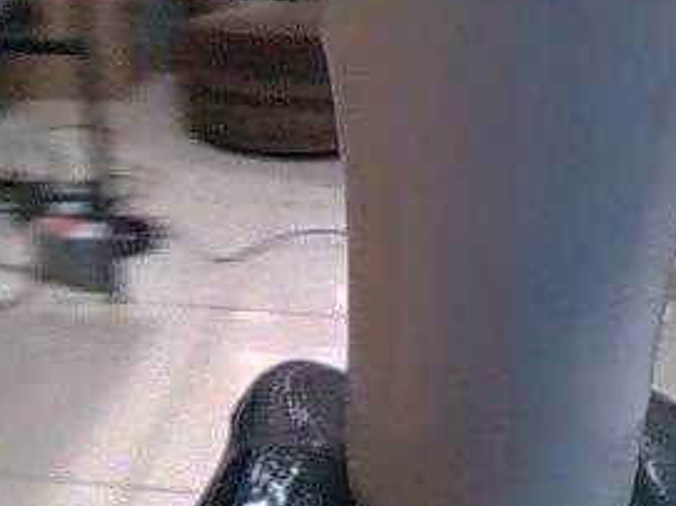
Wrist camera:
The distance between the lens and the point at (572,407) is 2 in.
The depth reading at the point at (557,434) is 2 in.
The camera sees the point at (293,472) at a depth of 3 in.
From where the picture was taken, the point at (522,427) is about 2 in away.
